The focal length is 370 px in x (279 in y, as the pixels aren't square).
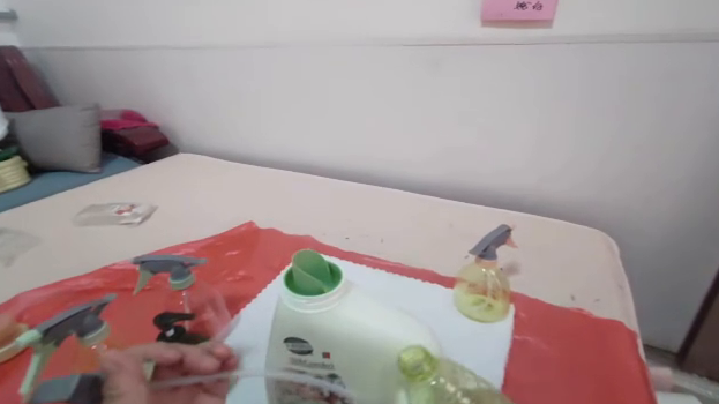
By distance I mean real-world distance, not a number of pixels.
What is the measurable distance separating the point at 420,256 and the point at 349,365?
403 mm

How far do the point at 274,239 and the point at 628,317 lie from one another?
0.61 metres

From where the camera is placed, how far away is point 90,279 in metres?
0.69

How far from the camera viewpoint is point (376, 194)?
39.28 inches

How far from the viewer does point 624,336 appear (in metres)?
0.61

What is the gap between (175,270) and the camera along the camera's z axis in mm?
521

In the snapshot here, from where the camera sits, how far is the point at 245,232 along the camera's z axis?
2.638ft

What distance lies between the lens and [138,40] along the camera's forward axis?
45.66 inches

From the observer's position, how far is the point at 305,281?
34.2 centimetres

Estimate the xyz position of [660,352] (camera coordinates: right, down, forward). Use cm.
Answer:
(74.2, 46.7, 109.2)

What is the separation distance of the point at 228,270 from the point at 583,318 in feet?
1.87

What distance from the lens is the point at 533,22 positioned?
2.086 feet

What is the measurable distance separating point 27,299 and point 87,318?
0.33m

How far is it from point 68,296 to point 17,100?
1261mm

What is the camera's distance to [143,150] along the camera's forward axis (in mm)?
1225

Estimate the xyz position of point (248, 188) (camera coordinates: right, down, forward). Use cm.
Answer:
(-30.3, -5.6, 100.8)

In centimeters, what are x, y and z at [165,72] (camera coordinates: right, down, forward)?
(-69.4, -60.8, 117.3)
